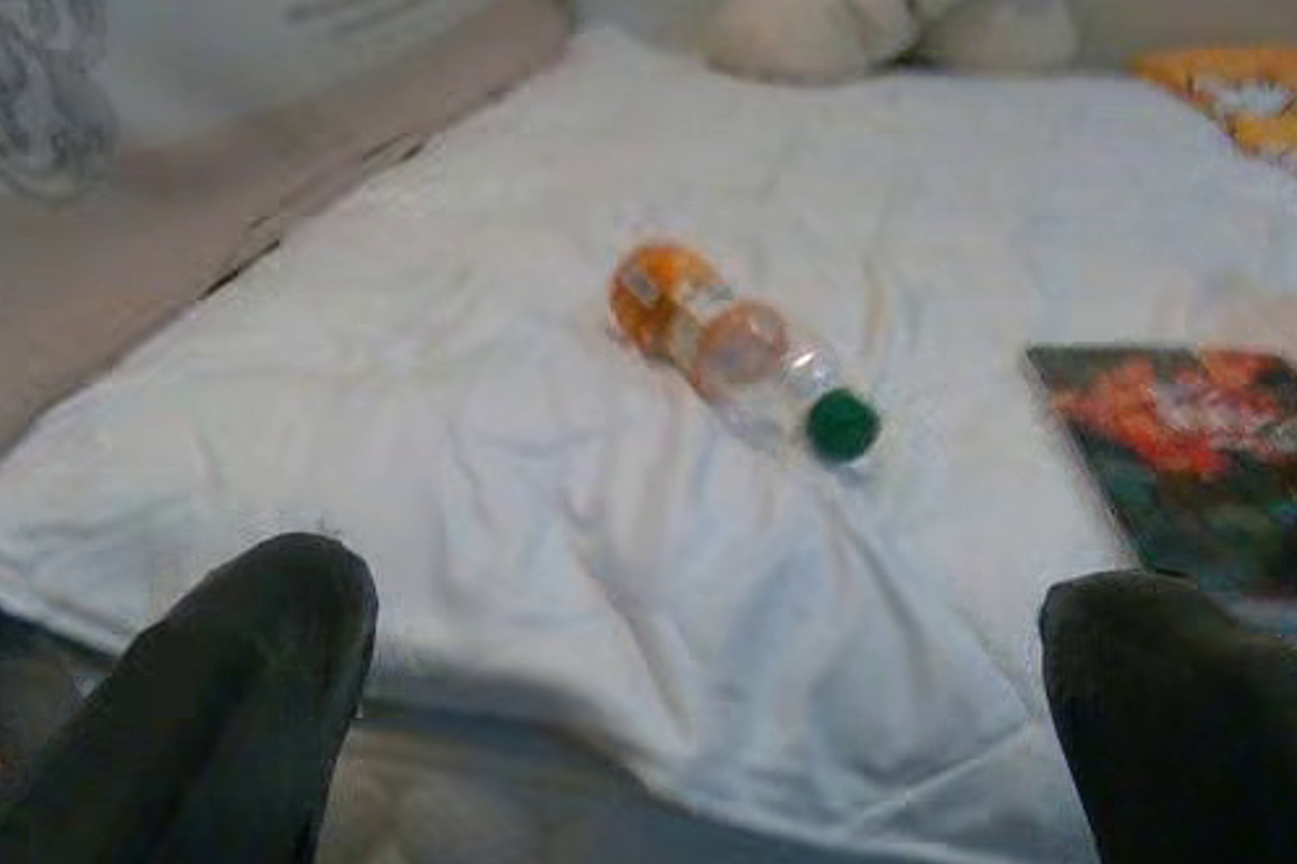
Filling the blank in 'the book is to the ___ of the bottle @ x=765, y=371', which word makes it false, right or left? left
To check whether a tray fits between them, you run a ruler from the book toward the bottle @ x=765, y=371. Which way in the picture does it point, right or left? left
